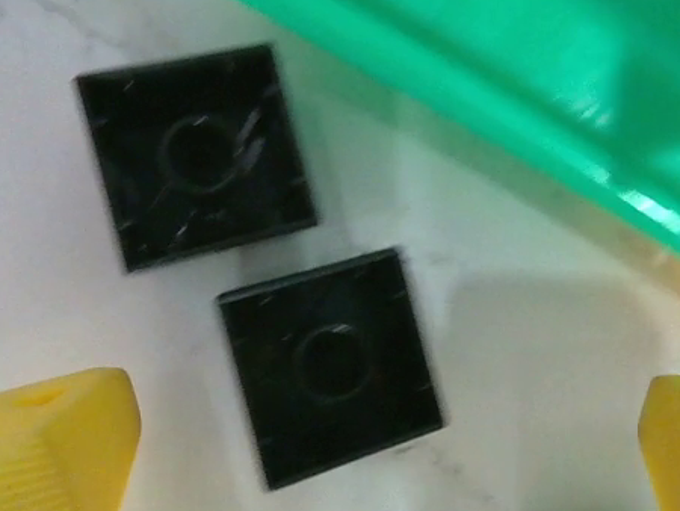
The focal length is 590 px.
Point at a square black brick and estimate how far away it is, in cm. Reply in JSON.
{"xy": [325, 340], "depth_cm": 9.7}
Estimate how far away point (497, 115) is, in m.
0.100
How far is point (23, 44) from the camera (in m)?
0.109
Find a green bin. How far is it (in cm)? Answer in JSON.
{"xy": [661, 114], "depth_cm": 9.6}
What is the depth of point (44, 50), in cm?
11.0
